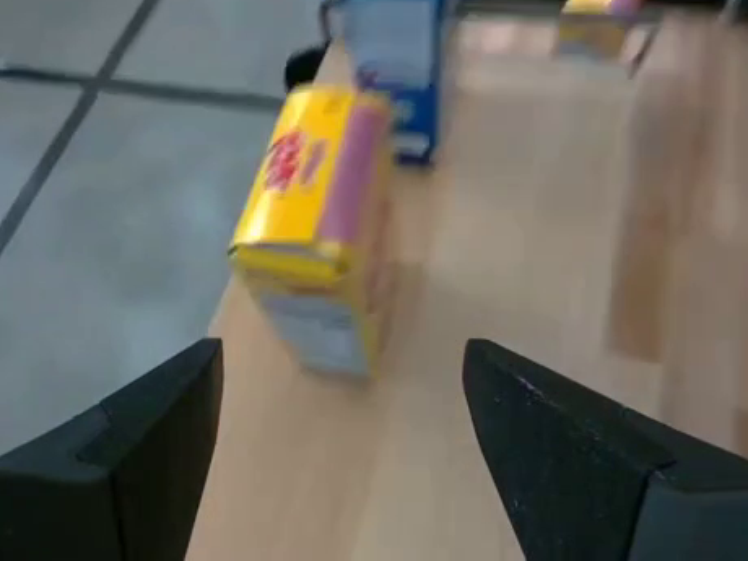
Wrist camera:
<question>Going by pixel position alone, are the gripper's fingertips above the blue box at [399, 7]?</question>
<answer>No.</answer>
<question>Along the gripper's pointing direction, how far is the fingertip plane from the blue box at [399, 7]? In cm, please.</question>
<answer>Looking down the gripper's axis, the fingertips are behind the blue box at [399, 7] by 15.0 cm.</answer>
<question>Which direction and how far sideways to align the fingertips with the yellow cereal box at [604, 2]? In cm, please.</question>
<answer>Seen from the wrist camera, the yellow cereal box at [604, 2] is offset from the fingertips by 20.5 cm right.</answer>
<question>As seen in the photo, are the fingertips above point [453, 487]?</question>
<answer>Yes.</answer>
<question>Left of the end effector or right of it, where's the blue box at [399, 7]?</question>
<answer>From the hand's current position, the blue box at [399, 7] is to the right.</answer>
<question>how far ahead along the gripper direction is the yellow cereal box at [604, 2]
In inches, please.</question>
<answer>The axial distance from the jaws to the yellow cereal box at [604, 2] is 12.7 in.</answer>
